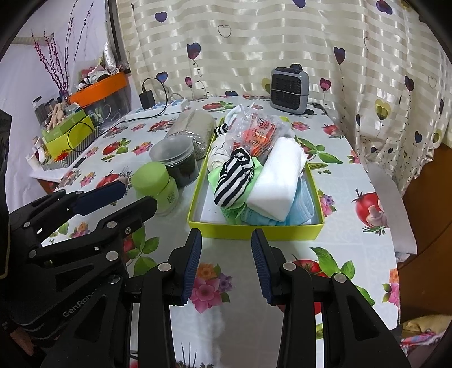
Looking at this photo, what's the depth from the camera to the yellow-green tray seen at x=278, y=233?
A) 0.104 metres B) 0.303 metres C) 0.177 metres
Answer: C) 0.177 metres
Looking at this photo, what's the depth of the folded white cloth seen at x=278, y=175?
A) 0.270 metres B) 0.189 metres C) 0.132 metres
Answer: B) 0.189 metres
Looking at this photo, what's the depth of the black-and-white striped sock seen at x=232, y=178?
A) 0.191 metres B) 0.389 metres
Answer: A) 0.191 metres
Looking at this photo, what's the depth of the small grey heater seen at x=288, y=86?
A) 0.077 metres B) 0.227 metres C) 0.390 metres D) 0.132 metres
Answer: C) 0.390 metres
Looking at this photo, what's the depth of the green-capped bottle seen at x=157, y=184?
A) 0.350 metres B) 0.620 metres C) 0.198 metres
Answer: C) 0.198 metres
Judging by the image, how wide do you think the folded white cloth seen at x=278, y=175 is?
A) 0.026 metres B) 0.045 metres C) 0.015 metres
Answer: B) 0.045 metres
